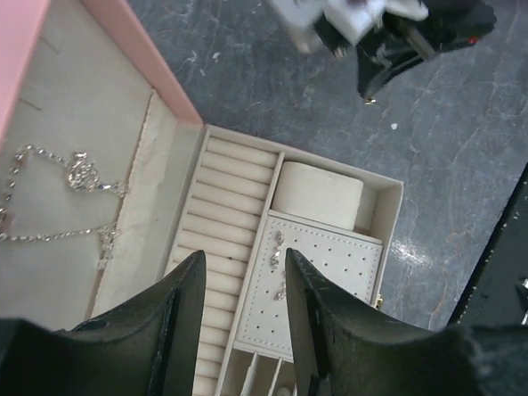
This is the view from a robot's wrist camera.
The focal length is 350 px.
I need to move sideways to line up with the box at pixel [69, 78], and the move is eight centimetres to the left.
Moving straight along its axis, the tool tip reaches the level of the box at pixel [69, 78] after six centimetres.
